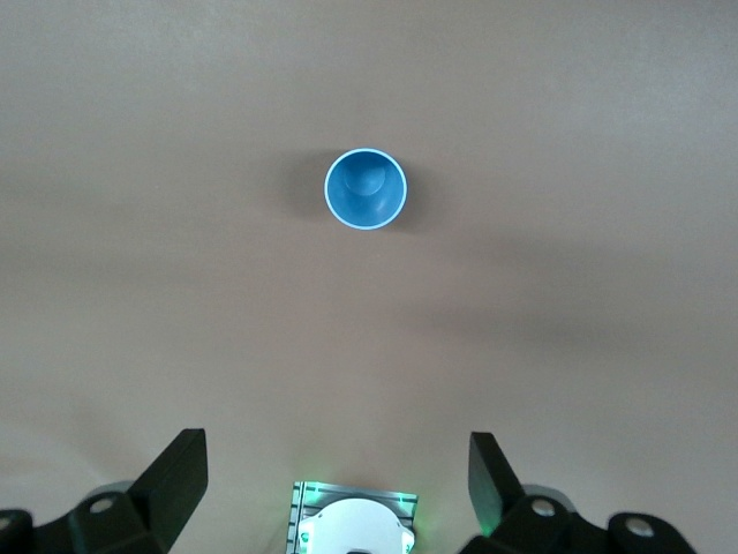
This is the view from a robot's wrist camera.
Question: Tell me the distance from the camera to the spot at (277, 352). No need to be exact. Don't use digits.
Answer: sixty-one centimetres

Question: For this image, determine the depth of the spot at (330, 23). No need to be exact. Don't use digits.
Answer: forty-seven centimetres

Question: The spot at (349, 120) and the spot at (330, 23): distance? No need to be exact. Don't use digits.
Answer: ten centimetres

